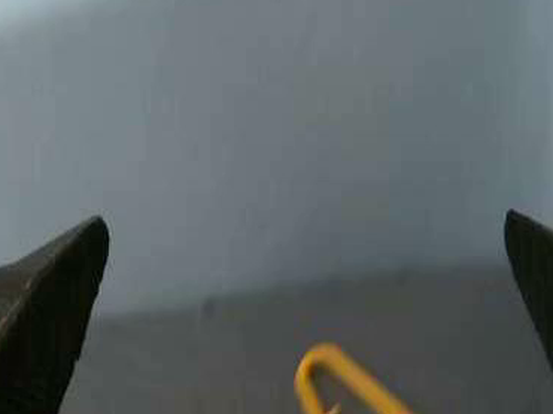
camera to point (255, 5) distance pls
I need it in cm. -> approx. 54 centimetres
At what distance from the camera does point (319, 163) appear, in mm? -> approx. 604 millimetres
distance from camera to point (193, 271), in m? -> approx. 0.71 metres
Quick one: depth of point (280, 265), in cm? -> approx. 67 centimetres
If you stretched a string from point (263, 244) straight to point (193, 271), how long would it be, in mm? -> approx. 117 millimetres
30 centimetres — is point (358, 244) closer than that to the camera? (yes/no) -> no
